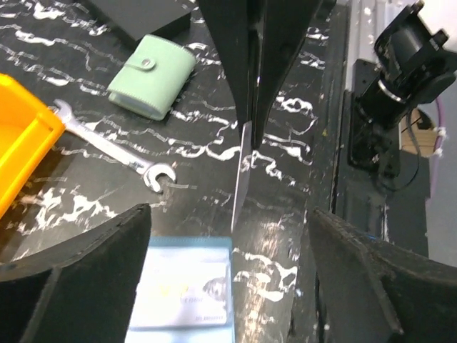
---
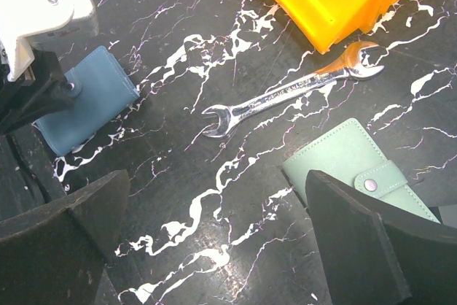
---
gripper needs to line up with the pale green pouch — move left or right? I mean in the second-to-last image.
left
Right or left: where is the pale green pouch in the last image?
right
